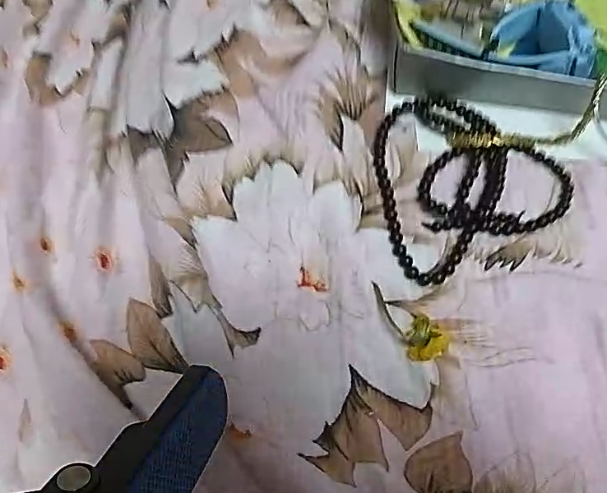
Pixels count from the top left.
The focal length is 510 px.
The camera is separated from pixel (112, 221) by 218 millimeters.
The camera is separated from pixel (497, 182) by 224 millimeters.
The camera is separated from pixel (159, 187) by 214 millimeters.
The camera is separated from pixel (84, 337) by 197 millimeters.
The camera is separated from pixel (196, 143) by 244 millimeters.
The camera is separated from pixel (266, 272) by 214 millimeters.
From where the picture was taken, pixel (588, 91) is about 227 millimeters away.
